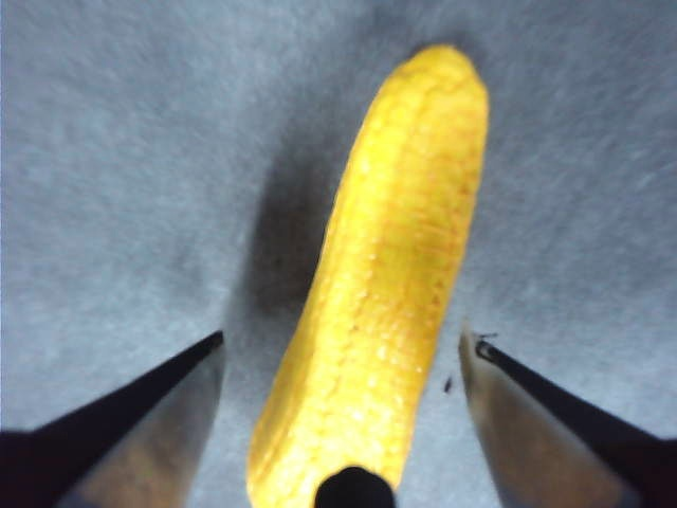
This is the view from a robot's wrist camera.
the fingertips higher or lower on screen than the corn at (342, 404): higher
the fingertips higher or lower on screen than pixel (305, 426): higher
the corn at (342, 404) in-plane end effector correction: 0.1 cm to the left, 0.3 cm down
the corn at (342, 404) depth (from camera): 11.5 cm
